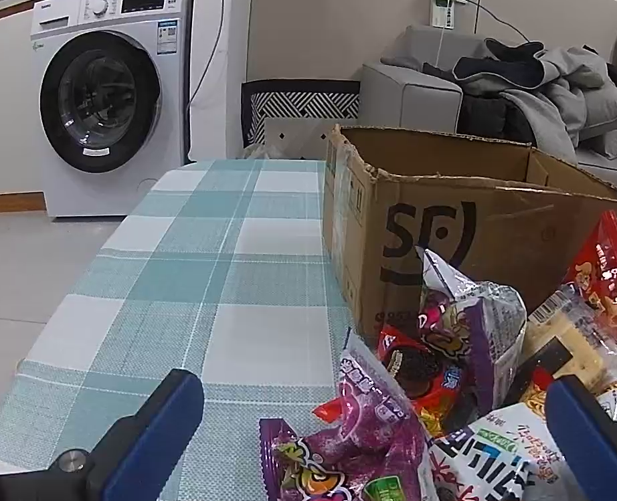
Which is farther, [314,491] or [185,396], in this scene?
[314,491]

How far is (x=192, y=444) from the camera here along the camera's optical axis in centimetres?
22.8

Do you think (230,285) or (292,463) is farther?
(230,285)

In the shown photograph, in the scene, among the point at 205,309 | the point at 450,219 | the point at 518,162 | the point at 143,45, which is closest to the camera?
the point at 450,219

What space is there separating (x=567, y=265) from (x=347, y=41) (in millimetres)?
2144

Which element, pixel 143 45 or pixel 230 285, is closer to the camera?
pixel 230 285

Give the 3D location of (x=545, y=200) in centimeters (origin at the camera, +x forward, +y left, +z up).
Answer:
(25.5, -16.6, 3.7)

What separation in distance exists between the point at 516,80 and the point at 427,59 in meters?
0.595

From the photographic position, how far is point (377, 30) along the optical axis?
2042mm

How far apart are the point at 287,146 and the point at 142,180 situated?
898mm

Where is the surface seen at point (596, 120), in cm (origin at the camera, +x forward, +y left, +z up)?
(150.2, -131.1, 62.2)

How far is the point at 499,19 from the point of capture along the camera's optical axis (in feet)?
6.585

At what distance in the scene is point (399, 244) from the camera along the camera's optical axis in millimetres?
269

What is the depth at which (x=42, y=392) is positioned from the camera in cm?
24.4

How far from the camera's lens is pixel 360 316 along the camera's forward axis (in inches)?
11.84

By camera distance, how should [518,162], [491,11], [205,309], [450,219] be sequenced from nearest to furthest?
[450,219] → [205,309] → [518,162] → [491,11]

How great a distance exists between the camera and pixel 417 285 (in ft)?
0.936

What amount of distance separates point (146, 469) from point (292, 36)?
235.0 cm

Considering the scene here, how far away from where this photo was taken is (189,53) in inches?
59.03

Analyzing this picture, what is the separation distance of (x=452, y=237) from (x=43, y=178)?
1.998 m

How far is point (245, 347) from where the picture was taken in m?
0.313

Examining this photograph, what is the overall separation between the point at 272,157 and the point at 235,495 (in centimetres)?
221.2

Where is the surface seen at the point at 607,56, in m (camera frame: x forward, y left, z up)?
(2.075, -2.023, 1.397)
